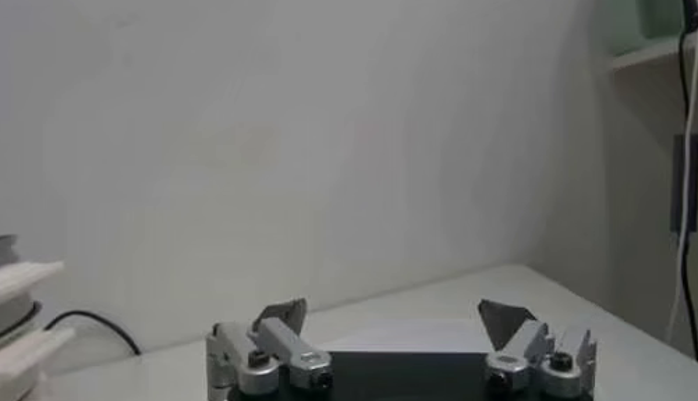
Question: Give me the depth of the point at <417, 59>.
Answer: 65.0 cm

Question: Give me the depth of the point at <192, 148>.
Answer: 64.4 cm

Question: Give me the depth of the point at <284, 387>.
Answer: 14.3 cm

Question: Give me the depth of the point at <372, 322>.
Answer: 60.4 cm

